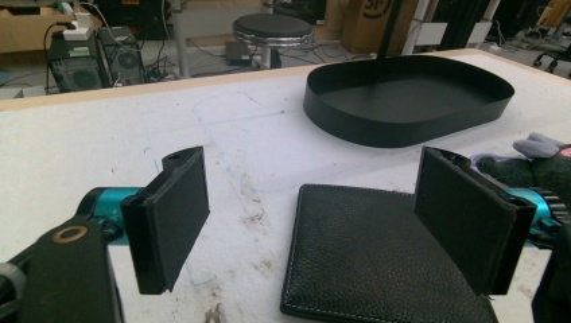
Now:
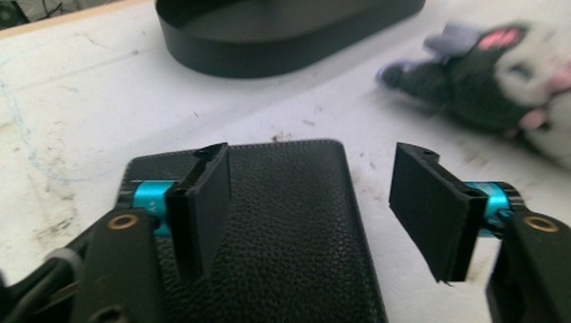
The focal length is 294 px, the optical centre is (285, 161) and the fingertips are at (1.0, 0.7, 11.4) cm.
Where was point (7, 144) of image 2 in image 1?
[210, 158]
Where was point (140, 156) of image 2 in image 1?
[309, 183]
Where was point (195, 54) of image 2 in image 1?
[329, 120]
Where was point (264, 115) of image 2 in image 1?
[384, 173]
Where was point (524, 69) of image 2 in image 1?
out of view
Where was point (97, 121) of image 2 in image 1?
[266, 155]
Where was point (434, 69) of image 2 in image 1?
[522, 164]
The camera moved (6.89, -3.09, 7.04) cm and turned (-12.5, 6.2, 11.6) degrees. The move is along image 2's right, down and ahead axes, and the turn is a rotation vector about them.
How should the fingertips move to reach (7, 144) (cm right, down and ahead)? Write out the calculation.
Match in image 1: (210, 158)
Lens distortion: small
Without the rotation = (210, 158) rotated by (12.5, -6.2, -11.6) degrees = (167, 111)
Shift in x = 167 − 7 = 160 px
Pixels from centre = 167 − 285 = -118 px
Depth = (focal length × move right − pixels from centre × move ahead) ÷ shift = (294 × 6.89 − (-118) × 7.04) ÷ 160 = (2025.66 − (-830.72)) ÷ 160 = 2856.38 ÷ 160 = 17.9 cm
Right of the camera ≈ -17.2 cm
Down from the camera ≈ -1.0 cm
Offset = (right, down, depth) − fingertips = (-17.2, -1.0, 17.9) − (1.0, 0.7, 11.4) = (-18.2, -1.7, 6.5) cm
Between the fingers? no
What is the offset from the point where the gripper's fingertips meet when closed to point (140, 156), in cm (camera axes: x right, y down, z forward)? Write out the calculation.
Match in image 1: (309, 183)
Lens distortion: small
Without the rotation = (309, 183) rotated by (12.5, -6.2, -11.6) degrees = (275, 117)
Shift in x = 275 − 140 = 135 px
Pixels from centre = 275 − 285 = -10 px
Depth = (focal length × move right − pixels from centre × move ahead) ÷ shift = (294 × 6.89 − (-10) × 7.04) ÷ 135 = (2025.66 − (-70.4)) ÷ 135 = 2096.06 ÷ 135 = 15.5 cm
Right of the camera = (x − centre x) × depth ÷ focal length = (140 − 285) × 15.5 ÷ 294 = -7.6 cm
Down from the camera = (y − centre y) × depth ÷ focal length = (156 − 161) × 15.5 ÷ 294 = -0.3 cm
Offset = (right, down, depth) − fingertips = (-7.6, -0.3, 15.5) − (1.0, 0.7, 11.4) = (-8.6, -1.0, 4.1) cm
Between the fingers? no
